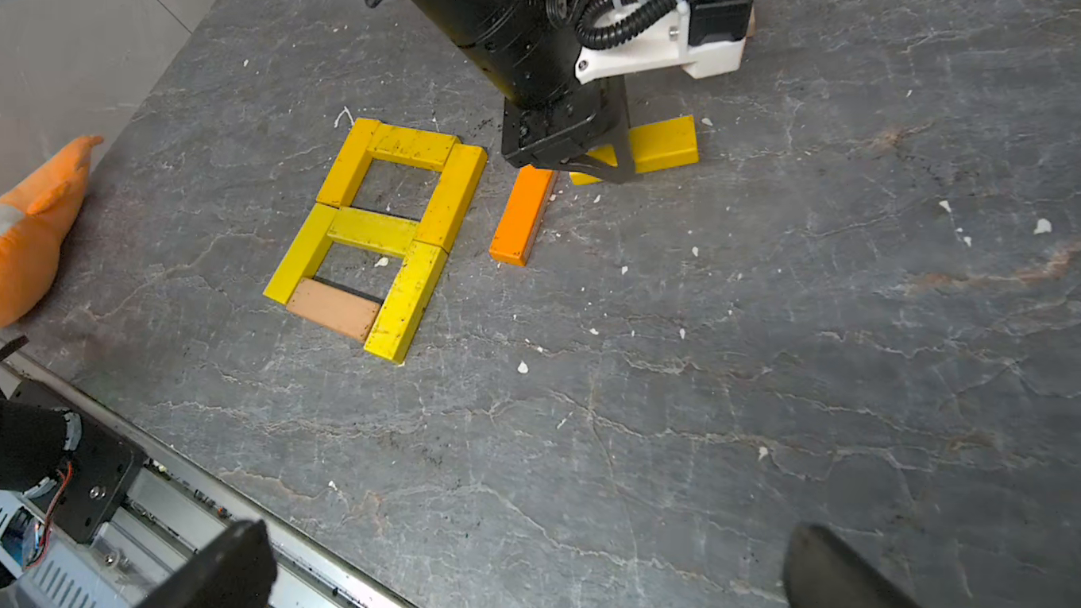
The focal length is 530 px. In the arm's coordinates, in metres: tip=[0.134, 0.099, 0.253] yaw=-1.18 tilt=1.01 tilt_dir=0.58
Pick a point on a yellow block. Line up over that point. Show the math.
Yellow block: at (417, 276)
Where the gripper would land: (665, 563)
Offset right in the image ≈ -0.170 m
Offset up in the image ≈ 0.183 m
Image right, in the arm's axes = (cos(yaw), sin(yaw)) = (cos(-1.18), sin(-1.18)) = (0.381, -0.925)
Image up, in the arm's axes = (-sin(yaw), cos(yaw)) = (0.925, 0.381)
Move = offset right × image right + offset up × image up = -0.170 × (0.381, -0.925) + 0.183 × (0.925, 0.381) = (0.105, 0.227) m
Goal = tip + move = (0.134, 0.099) + (0.105, 0.227) = (0.239, 0.326) m
Distance to move = √(0.105² + 0.227²) = 0.250 m
Lined up before the move (within 0.02 m)? 0.250 ≥ 0.02, so no
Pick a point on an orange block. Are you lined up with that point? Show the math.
Orange block: at (523, 197)
Where the gripper would land: (665, 563)
Offset right in the image ≈ -0.083 m
Offset up in the image ≈ 0.235 m
Image right, in the arm's axes = (cos(yaw), sin(yaw)) = (cos(-1.18), sin(-1.18)) = (0.381, -0.925)
Image up, in the arm's axes = (-sin(yaw), cos(yaw)) = (0.925, 0.381)
Move = offset right × image right + offset up × image up = -0.083 × (0.381, -0.925) + 0.235 × (0.925, 0.381) = (0.186, 0.166) m
Goal = tip + move = (0.134, 0.099) + (0.186, 0.166) = (0.320, 0.265) m
Distance to move = √(0.186² + 0.166²) = 0.249 m
Lined up (within 0.02 m)? 0.249 ≥ 0.02, so no
